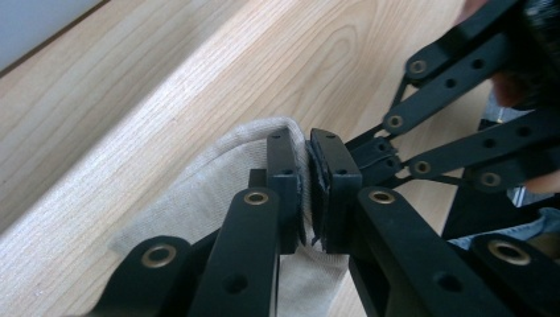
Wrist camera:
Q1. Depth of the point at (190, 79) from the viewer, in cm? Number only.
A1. 14.3

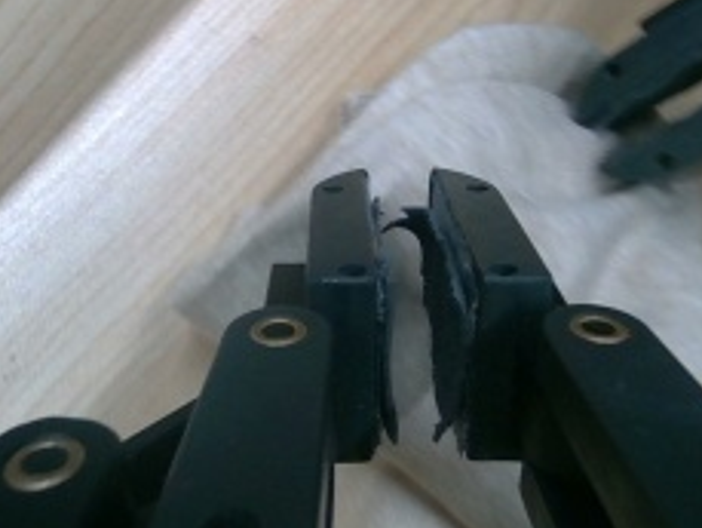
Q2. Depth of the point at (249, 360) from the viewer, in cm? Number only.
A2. 6.5

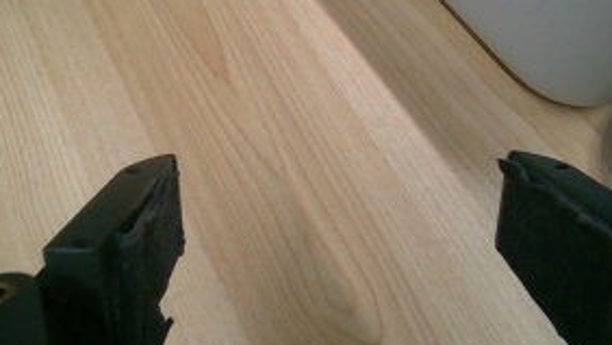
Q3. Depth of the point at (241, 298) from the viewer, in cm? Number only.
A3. 16.5

